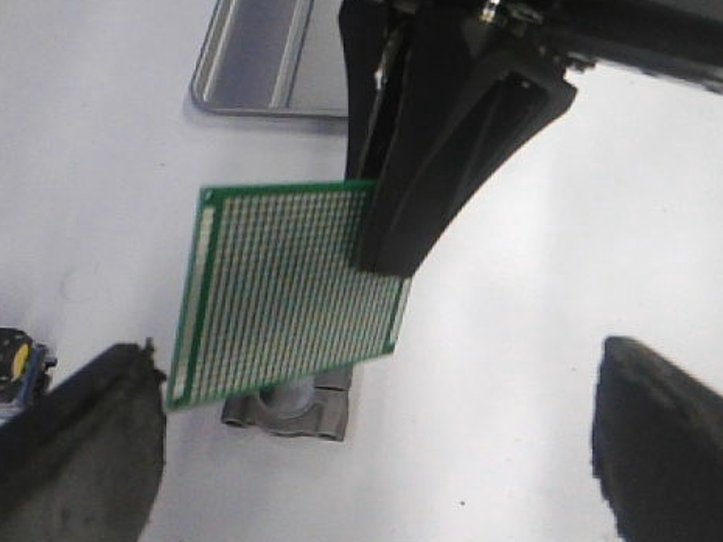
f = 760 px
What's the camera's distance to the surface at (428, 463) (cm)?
32.7 cm or so.
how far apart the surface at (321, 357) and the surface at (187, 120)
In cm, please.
roughly 25.4 cm
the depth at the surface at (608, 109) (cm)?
Approximately 40.4 cm.
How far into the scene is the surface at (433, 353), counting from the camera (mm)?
Somewhere near 350 mm.
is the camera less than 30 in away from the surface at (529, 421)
Yes.
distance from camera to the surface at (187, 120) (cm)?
Roughly 42.1 cm.
